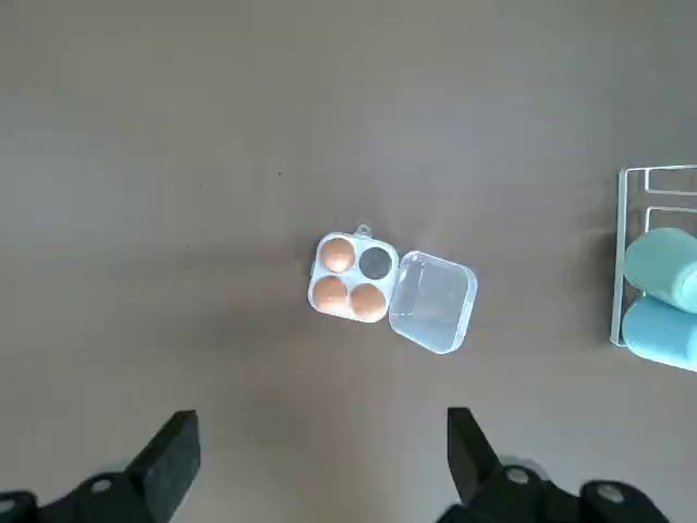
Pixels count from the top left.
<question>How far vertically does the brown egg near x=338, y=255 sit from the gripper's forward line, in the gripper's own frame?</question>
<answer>2 cm up</answer>
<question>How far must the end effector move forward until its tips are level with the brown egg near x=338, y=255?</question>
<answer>36 cm</answer>
